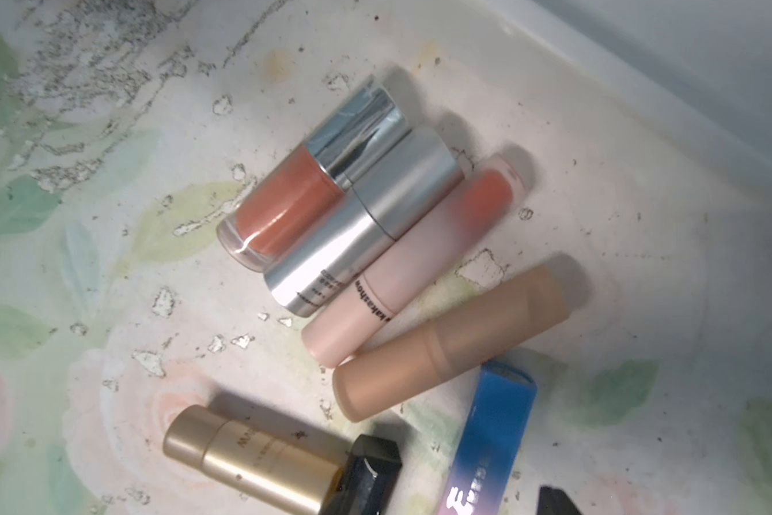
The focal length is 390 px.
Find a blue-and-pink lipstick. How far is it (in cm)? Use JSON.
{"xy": [485, 466], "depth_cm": 12.9}
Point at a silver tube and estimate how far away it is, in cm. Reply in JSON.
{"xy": [363, 221], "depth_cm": 12.9}
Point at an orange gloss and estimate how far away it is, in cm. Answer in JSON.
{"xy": [311, 191], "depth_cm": 13.2}
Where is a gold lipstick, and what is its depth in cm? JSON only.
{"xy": [251, 461], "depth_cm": 14.1}
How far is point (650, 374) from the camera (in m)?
0.143
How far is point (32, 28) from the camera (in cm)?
16.3
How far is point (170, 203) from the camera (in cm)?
15.9
